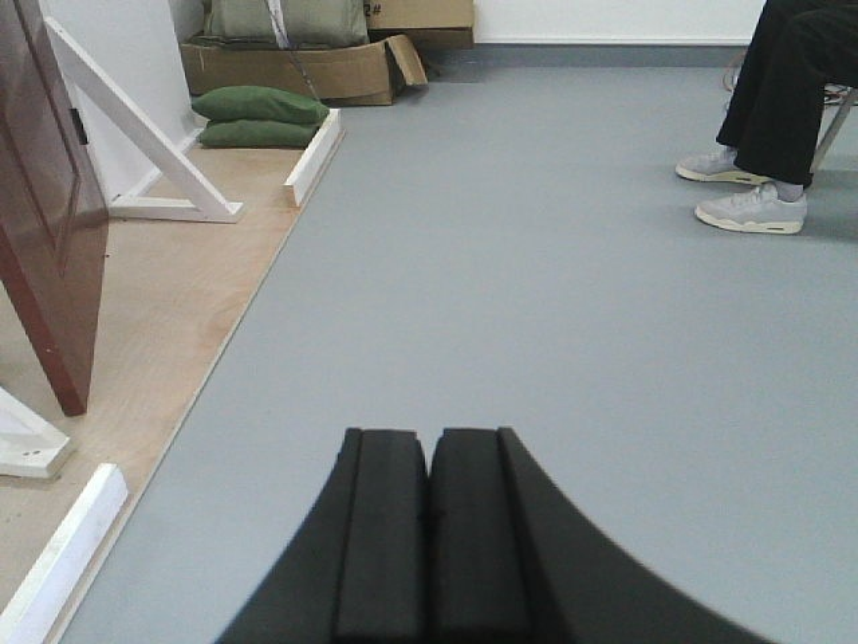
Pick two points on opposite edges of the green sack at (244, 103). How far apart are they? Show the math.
True size ≈ 49.0 cm
Endpoints: (192, 101), (327, 107)
Size in pixels = √((327 − 192)² + (107 − 101)²) = 135 px
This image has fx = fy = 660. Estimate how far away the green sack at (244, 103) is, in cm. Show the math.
Distance = focal length × true size ÷ size in pixels = 660 × 49.0 ÷ 135 = 239.6 cm
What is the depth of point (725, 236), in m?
1.892
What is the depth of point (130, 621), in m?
1.012
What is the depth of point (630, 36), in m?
3.097
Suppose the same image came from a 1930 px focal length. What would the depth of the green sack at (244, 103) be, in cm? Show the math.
Distance = focal length × true size ÷ size in pixels = 1930 × 49.0 ÷ 135 = 700.5 cm
